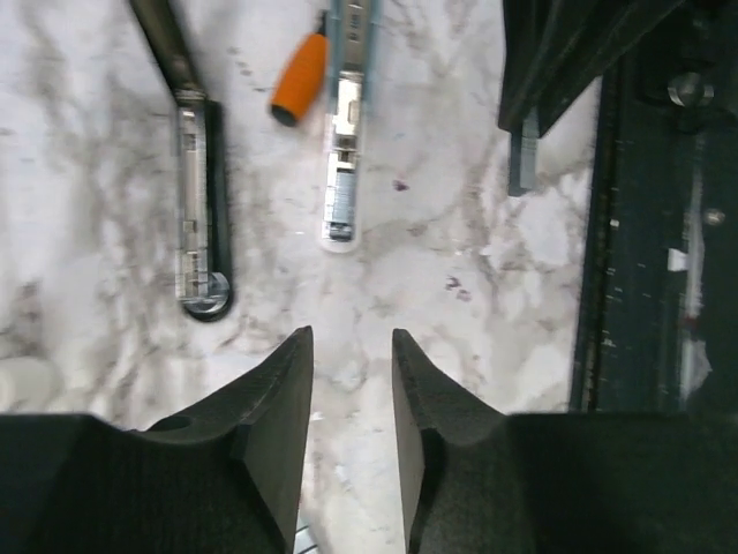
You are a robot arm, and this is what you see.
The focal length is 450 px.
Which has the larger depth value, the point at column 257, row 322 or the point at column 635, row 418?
the point at column 257, row 322
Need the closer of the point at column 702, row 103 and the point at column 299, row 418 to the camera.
the point at column 299, row 418
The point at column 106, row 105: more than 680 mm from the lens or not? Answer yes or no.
no
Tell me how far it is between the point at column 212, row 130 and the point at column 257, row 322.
around 133 mm
